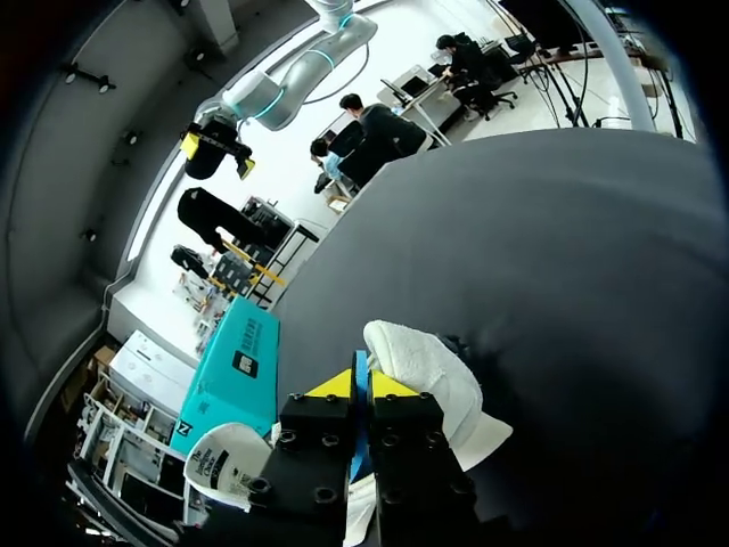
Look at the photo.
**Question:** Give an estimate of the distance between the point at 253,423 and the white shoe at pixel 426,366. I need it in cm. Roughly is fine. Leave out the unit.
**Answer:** 39

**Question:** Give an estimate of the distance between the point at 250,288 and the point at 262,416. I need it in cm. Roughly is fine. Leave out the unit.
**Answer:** 258

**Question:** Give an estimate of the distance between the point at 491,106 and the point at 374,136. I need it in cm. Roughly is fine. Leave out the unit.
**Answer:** 220

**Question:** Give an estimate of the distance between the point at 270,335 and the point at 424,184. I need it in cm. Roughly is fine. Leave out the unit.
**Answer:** 53

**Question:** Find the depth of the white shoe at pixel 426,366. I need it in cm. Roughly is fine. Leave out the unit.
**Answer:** 10

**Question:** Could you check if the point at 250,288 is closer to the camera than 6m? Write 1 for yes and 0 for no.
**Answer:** 1

